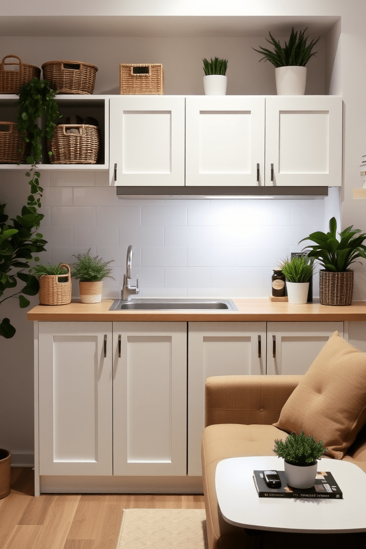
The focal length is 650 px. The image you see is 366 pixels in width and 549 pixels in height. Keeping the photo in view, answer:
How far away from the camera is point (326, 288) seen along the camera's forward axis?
355cm

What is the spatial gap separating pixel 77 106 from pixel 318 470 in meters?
2.53

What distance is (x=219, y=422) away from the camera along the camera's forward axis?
3.02 metres

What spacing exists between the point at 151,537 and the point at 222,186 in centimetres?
183

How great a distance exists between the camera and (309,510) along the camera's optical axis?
74.9 inches

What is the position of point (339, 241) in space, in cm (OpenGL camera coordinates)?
(85, 18, -355)

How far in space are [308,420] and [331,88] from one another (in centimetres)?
201

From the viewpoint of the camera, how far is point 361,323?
3.41 meters

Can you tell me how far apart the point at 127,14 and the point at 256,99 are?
831mm

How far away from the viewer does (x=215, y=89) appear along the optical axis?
3577 millimetres

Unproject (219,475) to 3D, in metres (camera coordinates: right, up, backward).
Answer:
(0.12, -0.65, -2.14)

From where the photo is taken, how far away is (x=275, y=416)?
118 inches

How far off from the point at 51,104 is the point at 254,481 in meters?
2.33

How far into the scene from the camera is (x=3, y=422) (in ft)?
13.1

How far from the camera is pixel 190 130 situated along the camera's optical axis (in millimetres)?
3528

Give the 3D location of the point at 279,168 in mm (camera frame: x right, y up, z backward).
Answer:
(526, 579, -3545)

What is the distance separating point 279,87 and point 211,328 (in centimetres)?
140

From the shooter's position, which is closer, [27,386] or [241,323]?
[241,323]

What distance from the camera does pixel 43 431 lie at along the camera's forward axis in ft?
11.3
